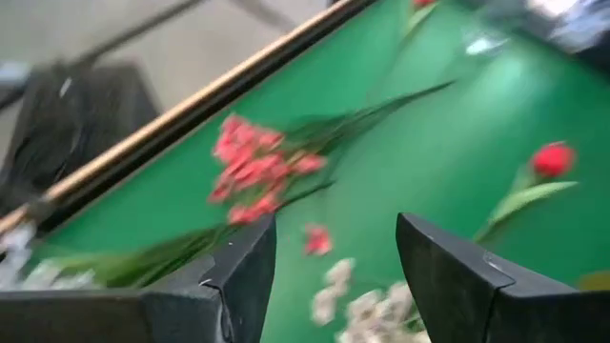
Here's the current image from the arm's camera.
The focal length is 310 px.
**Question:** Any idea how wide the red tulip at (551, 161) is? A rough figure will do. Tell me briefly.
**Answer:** Approximately 5 centimetres.

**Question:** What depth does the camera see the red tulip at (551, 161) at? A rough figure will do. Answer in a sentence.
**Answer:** I'd estimate 38 centimetres.

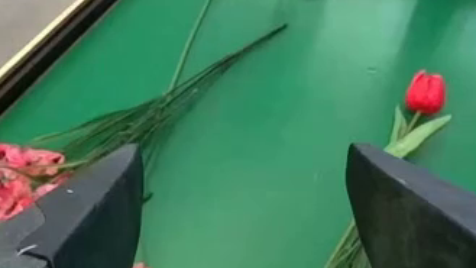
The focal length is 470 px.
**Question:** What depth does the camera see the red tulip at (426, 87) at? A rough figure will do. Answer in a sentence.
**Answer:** I'd estimate 45 centimetres.

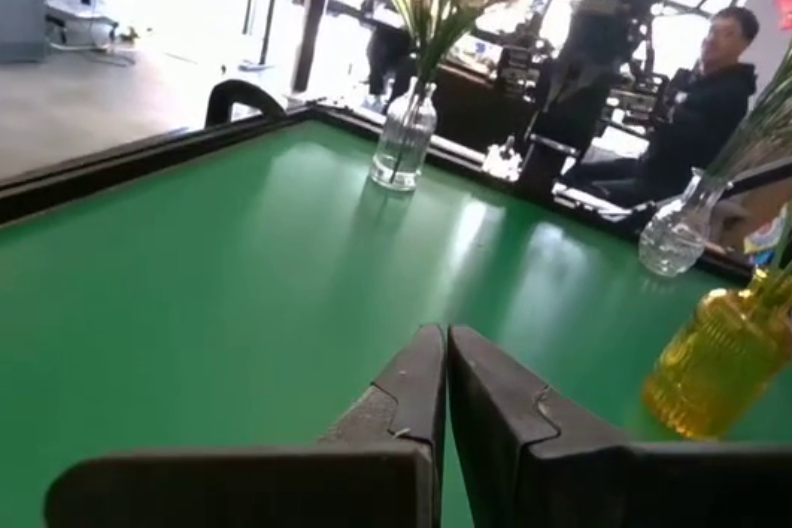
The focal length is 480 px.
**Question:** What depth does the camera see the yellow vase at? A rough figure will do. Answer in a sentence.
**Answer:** I'd estimate 33 centimetres.

